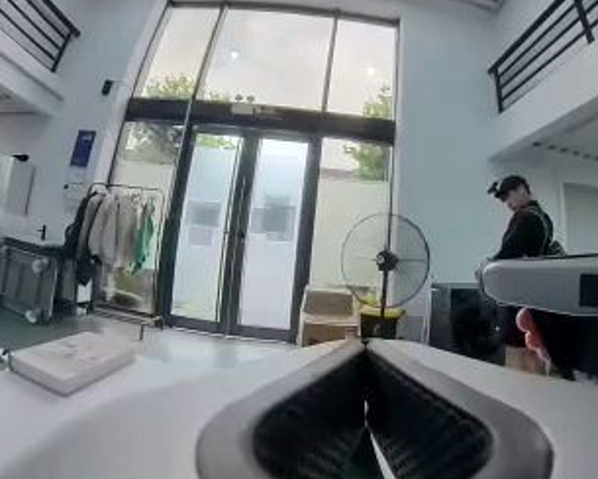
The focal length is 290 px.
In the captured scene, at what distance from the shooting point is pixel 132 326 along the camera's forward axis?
11.159 ft

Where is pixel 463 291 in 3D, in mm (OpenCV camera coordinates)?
(1432, 501, 2366)

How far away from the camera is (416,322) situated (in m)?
3.049

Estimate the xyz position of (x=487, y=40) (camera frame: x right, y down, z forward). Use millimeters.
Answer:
(2689, -2927, 3165)

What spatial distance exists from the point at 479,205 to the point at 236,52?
12.871 ft

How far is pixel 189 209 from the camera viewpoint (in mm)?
3685

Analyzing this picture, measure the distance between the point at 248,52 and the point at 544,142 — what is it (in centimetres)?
431.0

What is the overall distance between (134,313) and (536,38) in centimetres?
597.6

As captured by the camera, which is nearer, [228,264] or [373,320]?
[373,320]

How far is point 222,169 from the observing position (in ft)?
12.048

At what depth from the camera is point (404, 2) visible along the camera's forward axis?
10.848 ft

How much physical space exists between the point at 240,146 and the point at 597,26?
4.117 meters

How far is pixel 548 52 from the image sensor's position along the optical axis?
2089 millimetres

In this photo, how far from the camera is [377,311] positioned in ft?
9.585

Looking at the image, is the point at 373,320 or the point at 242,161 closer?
the point at 373,320

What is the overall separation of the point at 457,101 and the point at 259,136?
8.700ft

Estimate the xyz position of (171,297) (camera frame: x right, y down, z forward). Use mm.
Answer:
(-1573, 725, 3664)

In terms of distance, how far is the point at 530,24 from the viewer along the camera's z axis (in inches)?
89.15

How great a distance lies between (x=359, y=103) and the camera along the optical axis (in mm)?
3579

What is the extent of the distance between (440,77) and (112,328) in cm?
505.8

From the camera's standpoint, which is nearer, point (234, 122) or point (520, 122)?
point (520, 122)
